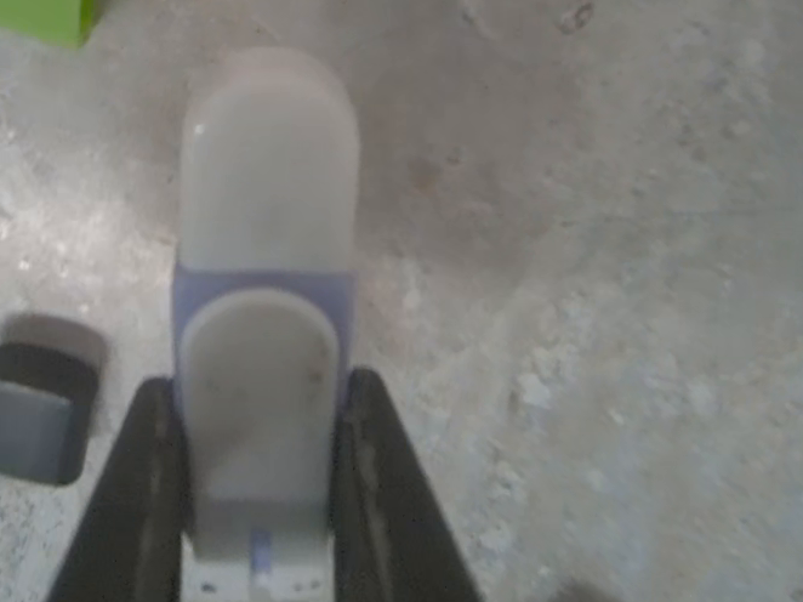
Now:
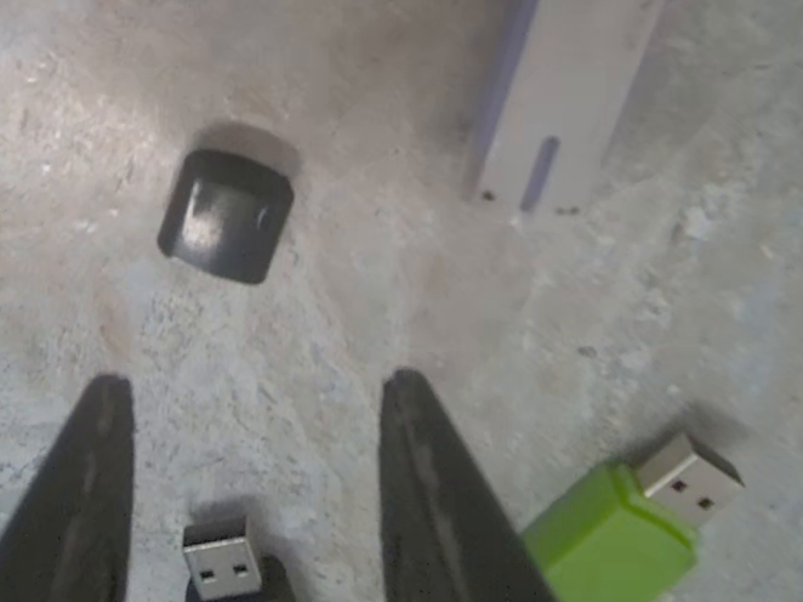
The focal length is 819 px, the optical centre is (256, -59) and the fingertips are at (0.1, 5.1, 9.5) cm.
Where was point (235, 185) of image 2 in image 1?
[31, 384]
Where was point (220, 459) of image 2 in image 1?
out of view
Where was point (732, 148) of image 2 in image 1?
[554, 310]
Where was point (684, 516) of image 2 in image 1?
out of view
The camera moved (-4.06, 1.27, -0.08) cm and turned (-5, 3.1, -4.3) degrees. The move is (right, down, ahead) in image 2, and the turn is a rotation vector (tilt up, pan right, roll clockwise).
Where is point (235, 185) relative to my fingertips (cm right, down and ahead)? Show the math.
Same point in image 1: (31, 384)
Lens distortion: small
Without the rotation = (31, 384) rotated by (5, -3.1, 4.3) degrees = (-36, 283)
Shift in x = -36 − 235 = -271 px
Pixels from centre = -36 − 256 = -292 px
Depth = (focal length × move right − pixels from centre × move ahead) ÷ shift = (819 × (-4.06) − (-292) × (-0.08)) ÷ (-271) = (-3325.14 − 23.36) ÷ (-271) = -3348.5 ÷ (-271) = 12.4 cm
Right of the camera ≈ -0.3 cm
Down from the camera ≈ 3.4 cm
From the fingertips = (right, down, depth) − fingertips = (-0.3, 3.4, 12.4) − (0.1, 5.1, 9.5) = (-0.4, -1.7, 2.9) cm
Between the fingers? no
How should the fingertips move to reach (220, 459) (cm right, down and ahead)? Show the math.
Same point in image 1: out of view, so can't triangulate
Depth by eye ≈ 14.7 cm
Right of the camera ≈ -0.6 cm
Down from the camera ≈ 8.6 cm
From the fingertips = (right, down, depth) − fingertips = (-0.6, 8.6, 14.7) − (0.1, 5.1, 9.5) = (-0.7, 3.5, 5.2) cm
Between the fingers? no
